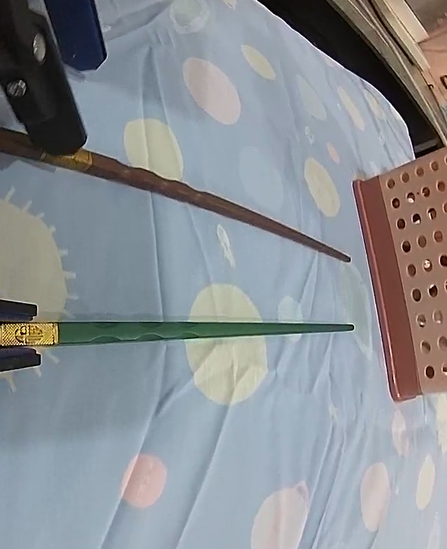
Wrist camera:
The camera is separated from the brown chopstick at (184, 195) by 18.8 centimetres.
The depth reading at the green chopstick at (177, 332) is 15.9 centimetres.
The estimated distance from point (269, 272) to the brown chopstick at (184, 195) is 6.1 centimetres.
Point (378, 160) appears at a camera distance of 43.5 centimetres.
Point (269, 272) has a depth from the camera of 21.9 centimetres.
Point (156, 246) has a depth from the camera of 16.9 centimetres.
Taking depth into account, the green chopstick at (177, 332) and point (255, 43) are 26.5 centimetres apart.
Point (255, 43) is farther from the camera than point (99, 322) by 17.6 centimetres.
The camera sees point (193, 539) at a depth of 14.0 centimetres.
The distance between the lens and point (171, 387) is 15.3 centimetres.
